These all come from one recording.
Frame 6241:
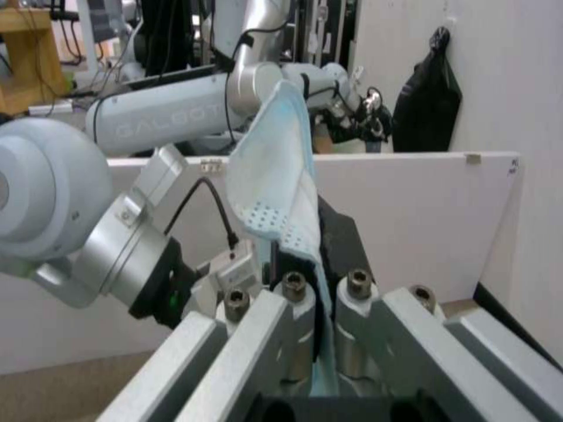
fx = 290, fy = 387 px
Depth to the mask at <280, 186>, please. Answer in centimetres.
About 11.6 cm.

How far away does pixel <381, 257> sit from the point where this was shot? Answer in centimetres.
About 80.5 cm.

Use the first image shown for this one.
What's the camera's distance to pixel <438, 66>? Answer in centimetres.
About 105.7 cm.

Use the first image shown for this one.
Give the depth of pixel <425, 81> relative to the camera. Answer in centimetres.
About 110.7 cm.

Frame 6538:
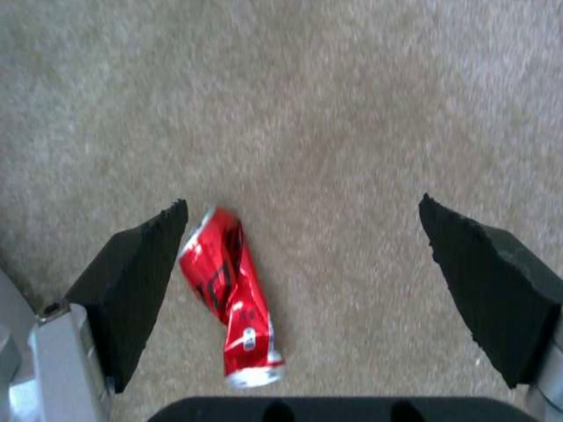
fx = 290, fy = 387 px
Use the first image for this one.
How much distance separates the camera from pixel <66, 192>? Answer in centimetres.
About 23.6 cm.

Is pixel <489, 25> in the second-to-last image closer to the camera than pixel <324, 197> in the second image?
No.

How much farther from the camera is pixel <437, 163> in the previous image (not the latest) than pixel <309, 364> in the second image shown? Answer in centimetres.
46.9 cm.

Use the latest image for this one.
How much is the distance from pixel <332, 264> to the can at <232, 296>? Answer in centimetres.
About 9.5 cm.

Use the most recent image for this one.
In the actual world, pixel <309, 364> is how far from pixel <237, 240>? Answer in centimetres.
About 11.3 cm.

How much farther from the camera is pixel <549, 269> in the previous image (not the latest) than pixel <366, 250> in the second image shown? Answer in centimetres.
49.2 cm.

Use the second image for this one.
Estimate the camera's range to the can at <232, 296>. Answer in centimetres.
About 24.9 cm.

